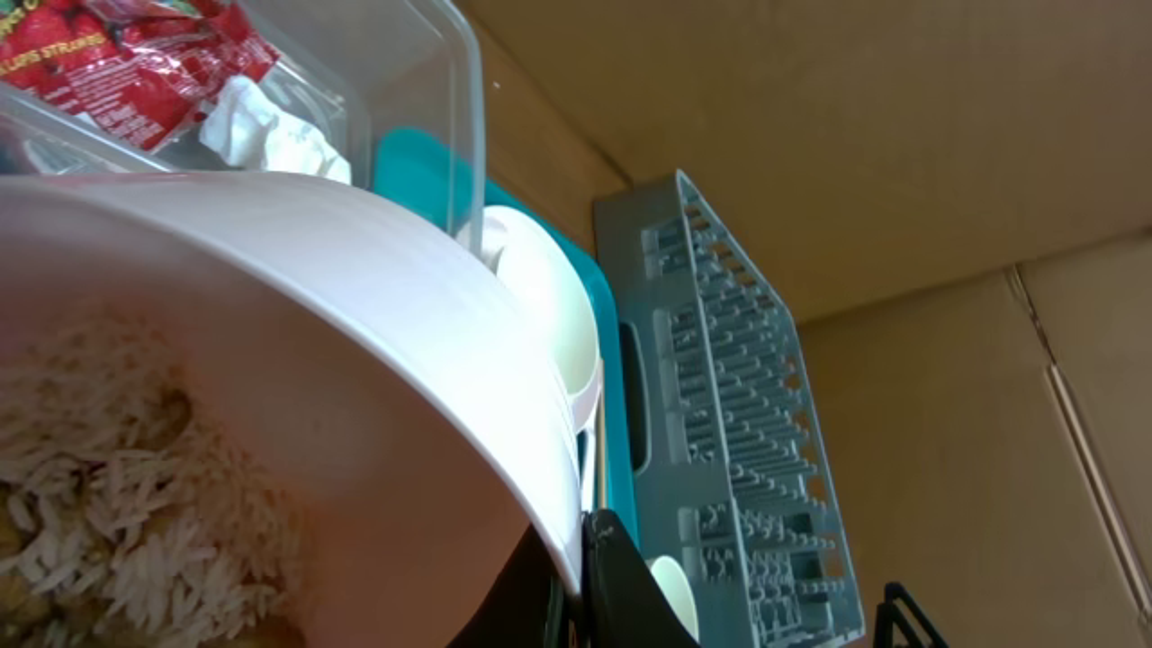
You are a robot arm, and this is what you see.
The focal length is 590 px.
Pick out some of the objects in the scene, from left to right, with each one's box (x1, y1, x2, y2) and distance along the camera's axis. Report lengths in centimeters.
- red candy packet: [0, 0, 279, 151], 24.8 cm
- clear plastic container: [0, 0, 484, 250], 34.6 cm
- white crumpled tissue: [200, 76, 351, 184], 26.0 cm
- teal tray: [373, 130, 639, 545], 40.6 cm
- white cup: [481, 205, 603, 511], 49.7 cm
- gray dish rack: [596, 171, 864, 648], 64.8 cm

